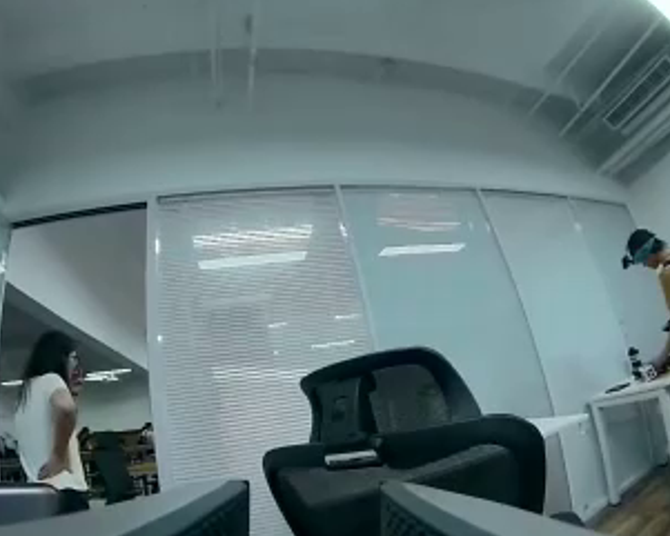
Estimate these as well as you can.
Question: I want to know how far the surface at (x=38, y=87) is from the camera. (in metres) Number only.
Answer: 1.8

Question: I'm checking: the surface at (x=444, y=123) further than 4 meters from the camera? (yes/no)
Answer: No.

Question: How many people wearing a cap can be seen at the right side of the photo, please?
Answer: There is one person wearing a cap at the right side.

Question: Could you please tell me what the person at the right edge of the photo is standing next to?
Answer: The person at the right edge is standing next to a white table.

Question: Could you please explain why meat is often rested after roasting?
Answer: Resting lets the juices settle back through the meat so that it stays moist when sliced.

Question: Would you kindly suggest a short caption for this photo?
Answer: Office with glass partition walls

Question: For this image, determine the depth of the chair near (x=388, y=396). (in metres) Number only.
Answer: 0.5

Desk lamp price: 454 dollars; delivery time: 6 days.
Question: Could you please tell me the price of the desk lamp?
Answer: The desk lamp costs 454 dollars.

